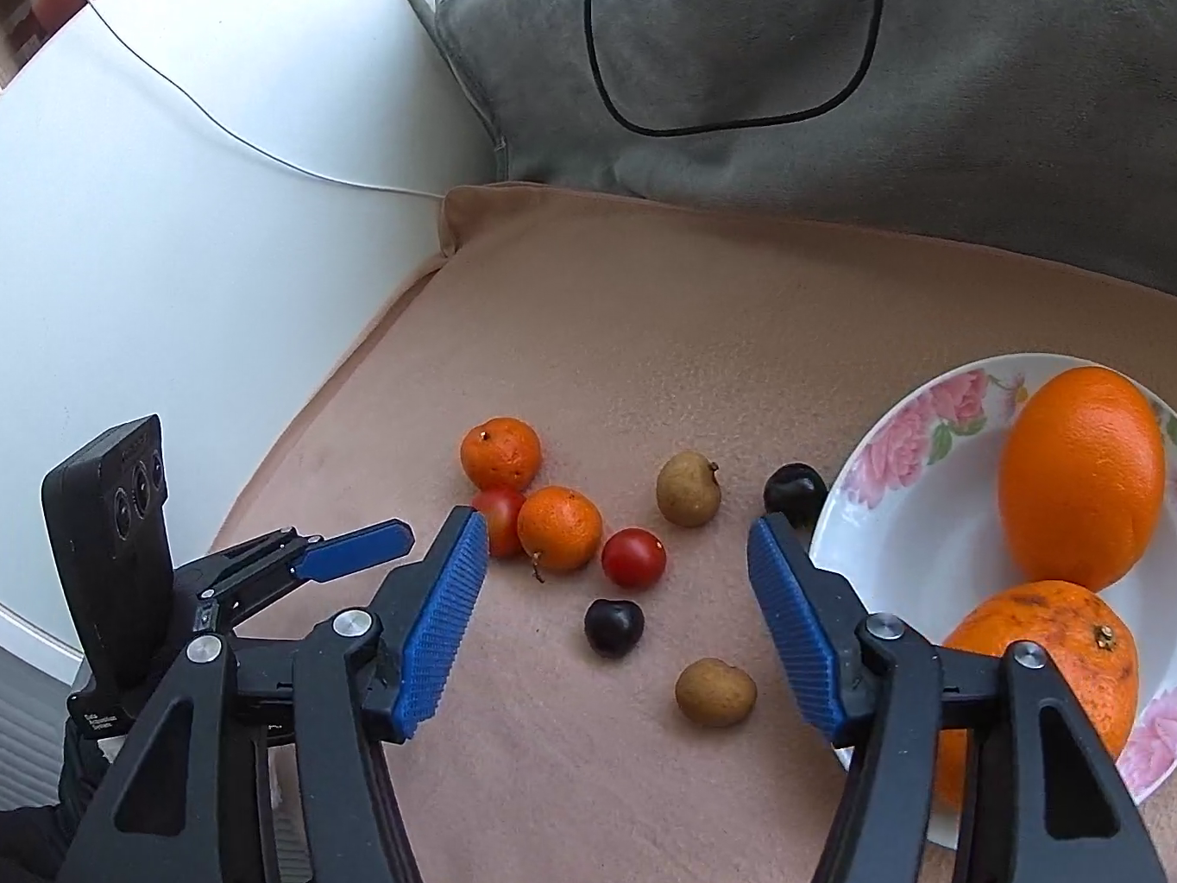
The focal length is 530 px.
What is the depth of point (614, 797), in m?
0.151
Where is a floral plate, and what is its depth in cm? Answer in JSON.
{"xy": [895, 444], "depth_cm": 17.3}
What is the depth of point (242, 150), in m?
0.283
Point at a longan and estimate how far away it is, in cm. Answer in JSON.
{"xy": [715, 692], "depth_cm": 15.1}
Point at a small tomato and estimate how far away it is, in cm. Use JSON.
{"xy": [633, 558], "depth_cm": 19.8}
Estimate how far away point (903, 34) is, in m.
0.163
